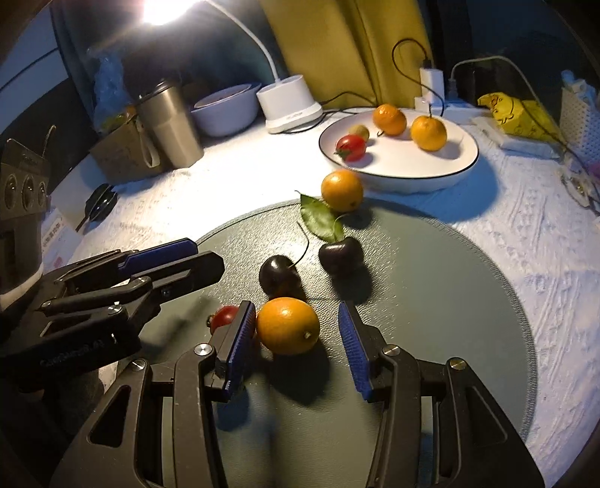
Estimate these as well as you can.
If the leafed orange seen at (342, 190) is ranked as less distant from the camera than the orange fruit seen at (288, 326), is that ranking wrong or correct? Answer: Wrong.
Would the leafed orange seen at (342, 190) need a longer hook than the orange fruit seen at (288, 326) to pull it in to the camera? Answer: Yes.
Splitting the photo down the middle, which half would be safe to throw away if the part of the white plate seen at (405, 165) is needed, right or left? Answer: Left.
Compared with panning left, does panning the camera right carry less or more chance of the white plate seen at (405, 165) blocking the middle of the view? Answer: More.
